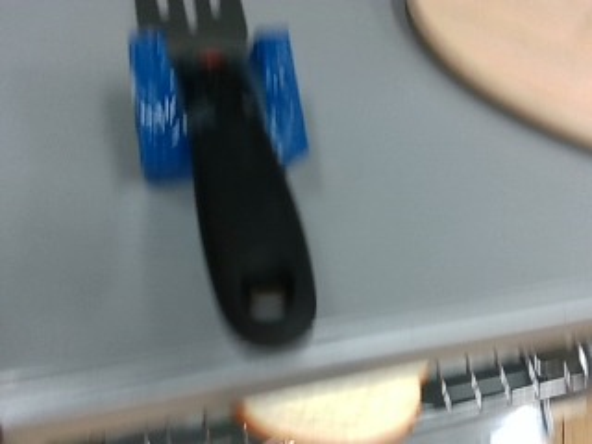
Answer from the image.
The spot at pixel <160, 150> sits 168 millimeters from the camera.
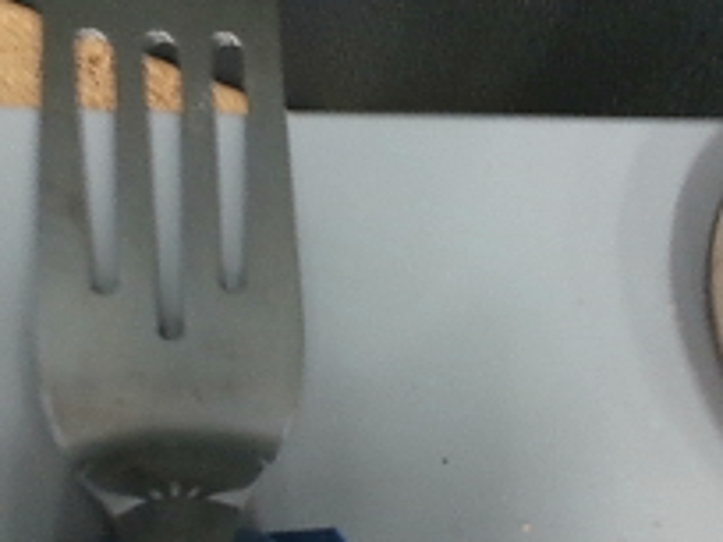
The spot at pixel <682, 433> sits 187 millimeters from the camera.
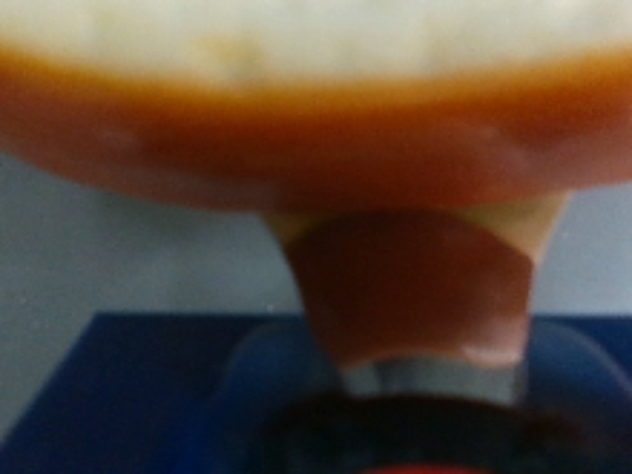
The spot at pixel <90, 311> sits 97 millimeters from the camera.
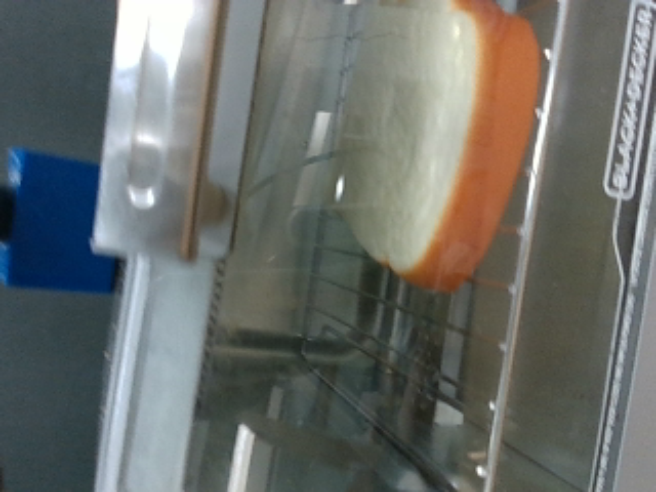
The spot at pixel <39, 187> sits 236 millimeters from the camera.
